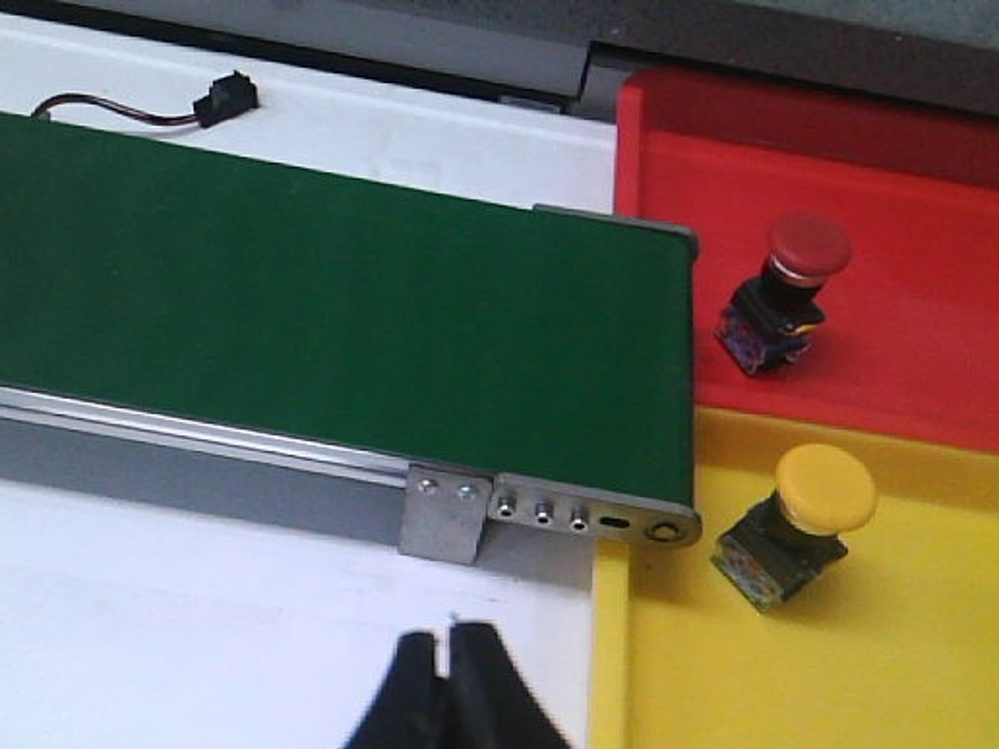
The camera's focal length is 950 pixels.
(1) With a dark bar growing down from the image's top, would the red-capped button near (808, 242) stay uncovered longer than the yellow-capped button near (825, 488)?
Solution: No
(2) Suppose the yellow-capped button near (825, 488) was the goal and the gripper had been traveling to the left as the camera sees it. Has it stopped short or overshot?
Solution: Overshot
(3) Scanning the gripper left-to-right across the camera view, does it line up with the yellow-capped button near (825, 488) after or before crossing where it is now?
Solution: After
